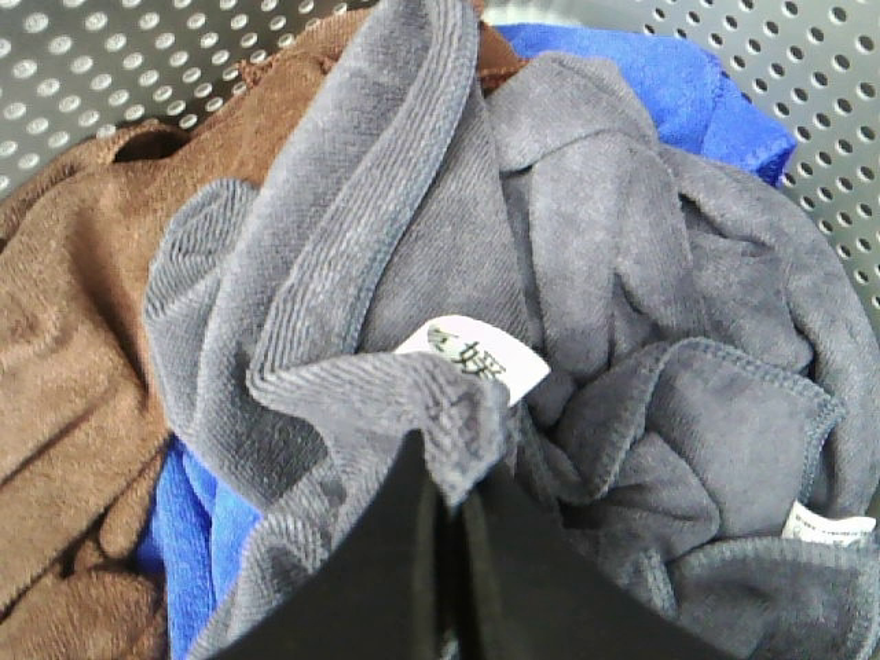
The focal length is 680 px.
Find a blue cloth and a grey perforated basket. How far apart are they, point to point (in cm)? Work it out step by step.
Blue cloth: pixel (701, 113), depth ≈ 22.8 cm
Grey perforated basket: pixel (90, 68), depth ≈ 17.8 cm
Offset across the image ≈ 17.8 cm
Depth offset = 22.8 − 17.8 = 5.0 cm
Total distance = √(offset across the image² + depth offset²) = √(17.8² + 5.0²) = 18.5 cm
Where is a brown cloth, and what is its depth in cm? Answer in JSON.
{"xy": [84, 432], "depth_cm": 20.5}
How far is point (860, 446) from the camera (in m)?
0.22
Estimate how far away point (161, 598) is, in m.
0.21
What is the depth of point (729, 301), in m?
0.21
